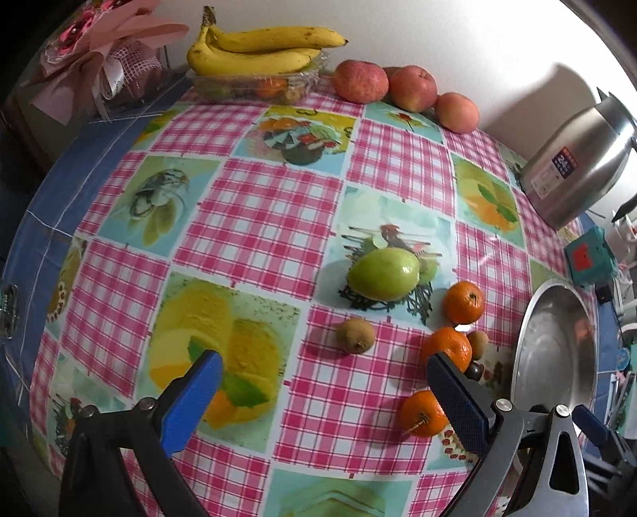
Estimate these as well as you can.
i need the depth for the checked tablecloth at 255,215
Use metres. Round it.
Approximately 0.20 metres.
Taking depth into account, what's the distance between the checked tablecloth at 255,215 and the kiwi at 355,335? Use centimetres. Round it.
Approximately 13 centimetres.
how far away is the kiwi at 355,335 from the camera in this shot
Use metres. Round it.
Approximately 0.16 metres.
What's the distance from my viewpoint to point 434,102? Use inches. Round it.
Approximately 11 inches.
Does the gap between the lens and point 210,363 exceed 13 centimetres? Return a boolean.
False
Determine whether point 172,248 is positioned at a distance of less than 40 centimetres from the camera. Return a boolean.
True
